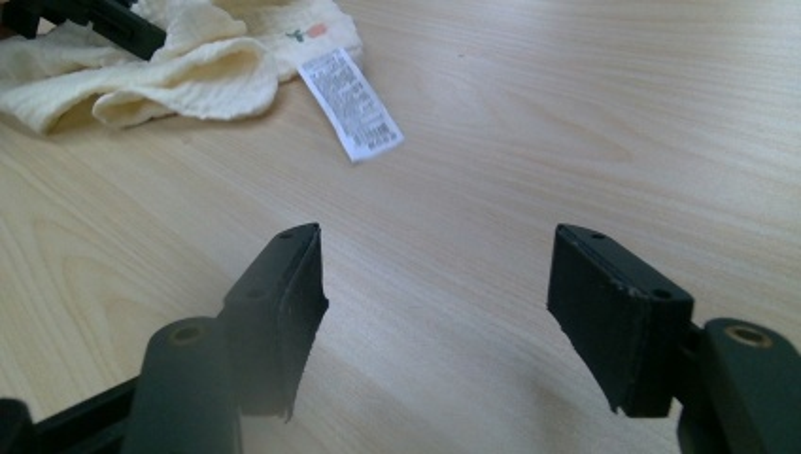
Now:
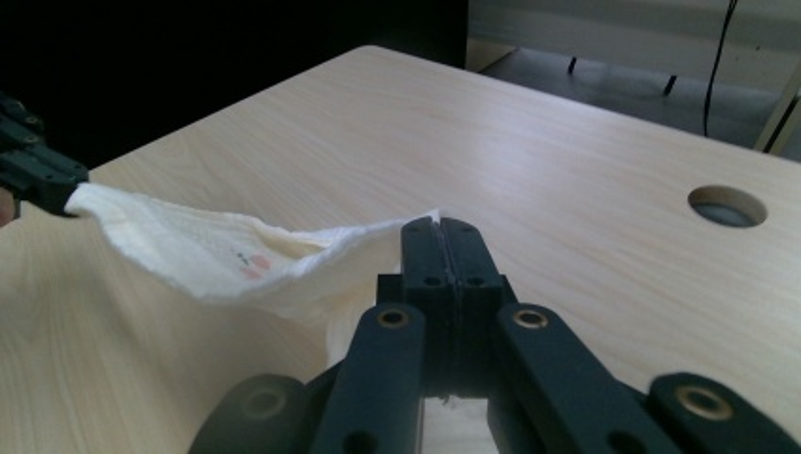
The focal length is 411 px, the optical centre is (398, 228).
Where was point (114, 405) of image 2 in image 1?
[70, 157]
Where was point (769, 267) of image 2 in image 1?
out of view
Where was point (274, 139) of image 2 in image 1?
out of view
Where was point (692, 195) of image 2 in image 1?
out of view
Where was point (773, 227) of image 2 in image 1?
out of view
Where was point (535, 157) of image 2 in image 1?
out of view
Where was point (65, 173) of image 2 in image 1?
moved
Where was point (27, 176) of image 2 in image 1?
moved
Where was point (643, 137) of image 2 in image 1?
out of view
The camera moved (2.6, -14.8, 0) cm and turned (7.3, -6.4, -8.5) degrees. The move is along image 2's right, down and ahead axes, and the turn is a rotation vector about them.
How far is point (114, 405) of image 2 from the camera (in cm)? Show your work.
Match in image 1: (70, 157)
Lens distortion: small
Corrected for the turn = (70, 157) rotated by (-7.3, 6.4, 8.5) degrees = (153, 173)
Disparity in y = 173 − 405 = -232 px
Pixels from centre = 173 − 228 = -55 px
Depth = (focal length × move down − pixels from centre × move ahead) ÷ disparity = (411 × (-14.8) − (-55) × 0) ÷ (-232) = (-6082.8 − 0) ÷ (-232) = -6082.8 ÷ (-232) = 26.2 cm
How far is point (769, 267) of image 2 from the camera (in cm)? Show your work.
Match in image 1: out of view, so can't triangulate
Depth ≈ 26.3 cm
